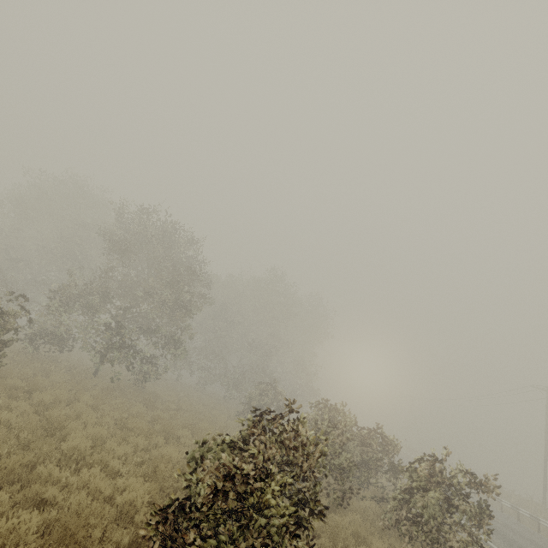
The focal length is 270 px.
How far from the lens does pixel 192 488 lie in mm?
4496

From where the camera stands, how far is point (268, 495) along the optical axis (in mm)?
3447

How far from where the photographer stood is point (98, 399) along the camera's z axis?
1139 cm

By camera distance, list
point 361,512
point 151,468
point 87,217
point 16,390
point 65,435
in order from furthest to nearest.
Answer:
point 87,217
point 16,390
point 361,512
point 65,435
point 151,468

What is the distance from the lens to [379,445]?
13.1 m

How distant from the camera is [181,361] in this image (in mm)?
28328

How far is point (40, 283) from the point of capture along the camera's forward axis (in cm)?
2456

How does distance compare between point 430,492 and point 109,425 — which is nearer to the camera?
point 430,492

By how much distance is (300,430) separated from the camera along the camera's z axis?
5223mm

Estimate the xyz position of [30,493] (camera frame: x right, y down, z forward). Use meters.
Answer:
(-4.22, 3.81, 4.75)

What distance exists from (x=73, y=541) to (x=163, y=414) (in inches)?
406

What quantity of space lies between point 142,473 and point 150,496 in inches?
59.1

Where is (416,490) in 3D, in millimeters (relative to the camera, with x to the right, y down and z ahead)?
(4130, 6263, 7938)

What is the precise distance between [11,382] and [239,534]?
37.3 feet

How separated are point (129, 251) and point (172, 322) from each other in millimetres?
5638

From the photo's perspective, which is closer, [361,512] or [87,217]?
[361,512]

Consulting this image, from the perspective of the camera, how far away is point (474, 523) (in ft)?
25.0

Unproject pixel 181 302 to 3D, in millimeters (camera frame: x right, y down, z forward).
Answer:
(-5775, 1783, 17031)

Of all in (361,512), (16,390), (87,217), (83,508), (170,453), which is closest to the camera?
(83,508)

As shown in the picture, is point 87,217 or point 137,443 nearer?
point 137,443

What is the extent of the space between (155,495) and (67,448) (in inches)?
102

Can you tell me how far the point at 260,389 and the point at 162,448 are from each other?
13953 mm
